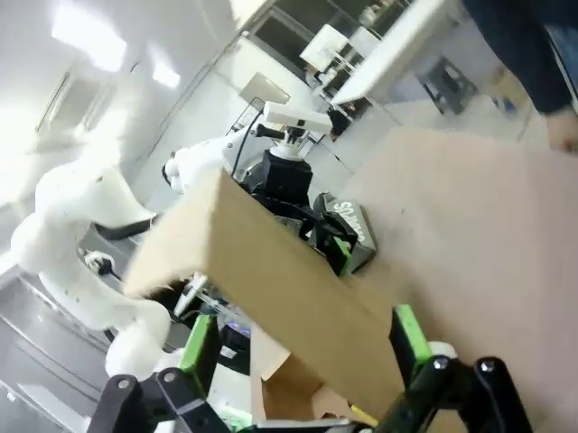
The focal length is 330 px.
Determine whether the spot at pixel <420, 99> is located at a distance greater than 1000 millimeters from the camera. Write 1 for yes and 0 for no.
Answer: 1
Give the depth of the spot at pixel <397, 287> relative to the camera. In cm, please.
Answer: Its depth is about 41.7 centimeters.
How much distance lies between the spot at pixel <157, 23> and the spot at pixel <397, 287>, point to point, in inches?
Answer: Around 129.5 inches.
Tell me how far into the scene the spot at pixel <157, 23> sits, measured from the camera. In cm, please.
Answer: Roughly 257.2 centimeters from the viewpoint.
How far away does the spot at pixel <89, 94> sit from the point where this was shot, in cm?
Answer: Its depth is about 239.7 centimeters.
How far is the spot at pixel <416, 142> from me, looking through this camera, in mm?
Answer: Looks like 616 millimeters.
